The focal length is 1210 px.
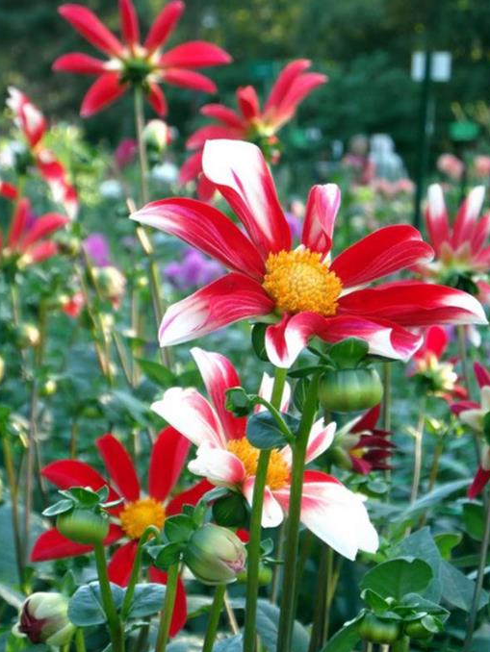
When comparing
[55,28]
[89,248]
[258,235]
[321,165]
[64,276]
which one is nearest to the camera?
[258,235]

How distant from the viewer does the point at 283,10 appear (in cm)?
1889

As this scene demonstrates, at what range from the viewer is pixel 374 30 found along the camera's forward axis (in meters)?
17.3

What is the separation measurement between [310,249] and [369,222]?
2.88 metres

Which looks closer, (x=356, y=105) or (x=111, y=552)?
(x=111, y=552)

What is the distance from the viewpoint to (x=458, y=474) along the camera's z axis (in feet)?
4.89

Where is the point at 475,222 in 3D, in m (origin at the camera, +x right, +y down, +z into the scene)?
(0.21, -0.09, 1.10)

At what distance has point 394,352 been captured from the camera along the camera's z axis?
0.55m

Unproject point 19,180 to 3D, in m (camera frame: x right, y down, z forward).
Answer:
(-0.28, -0.18, 1.50)

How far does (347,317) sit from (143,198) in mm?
620

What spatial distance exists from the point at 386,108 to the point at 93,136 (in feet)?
20.5

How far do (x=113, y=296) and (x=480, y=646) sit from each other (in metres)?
0.66

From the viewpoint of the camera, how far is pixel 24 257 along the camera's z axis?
53.2 inches

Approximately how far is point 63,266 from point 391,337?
1.56 m

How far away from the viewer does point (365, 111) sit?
13237 millimetres

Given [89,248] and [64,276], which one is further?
[89,248]

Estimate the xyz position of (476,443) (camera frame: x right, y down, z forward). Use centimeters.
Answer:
(19, 10, 100)

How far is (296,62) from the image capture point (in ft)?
3.99

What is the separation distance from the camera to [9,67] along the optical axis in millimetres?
20756

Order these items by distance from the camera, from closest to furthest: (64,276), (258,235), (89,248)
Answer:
(258,235), (64,276), (89,248)

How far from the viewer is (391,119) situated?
13.9 meters

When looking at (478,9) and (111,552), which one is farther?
(478,9)

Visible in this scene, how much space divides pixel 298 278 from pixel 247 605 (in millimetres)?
162
